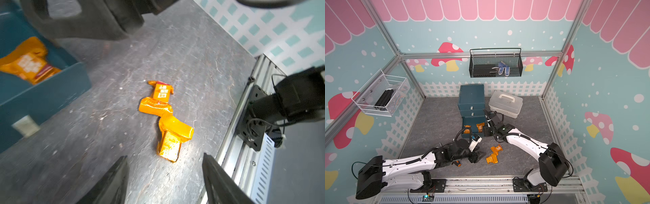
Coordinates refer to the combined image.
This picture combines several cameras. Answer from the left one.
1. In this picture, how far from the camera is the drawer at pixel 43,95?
approx. 146 millimetres
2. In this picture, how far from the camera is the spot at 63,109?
approx. 187 millimetres
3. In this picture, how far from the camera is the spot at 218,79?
approx. 333 millimetres
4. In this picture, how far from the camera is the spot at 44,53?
approx. 198 millimetres
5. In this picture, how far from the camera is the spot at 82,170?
approx. 165 millimetres
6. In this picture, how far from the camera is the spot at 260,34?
approx. 448 millimetres
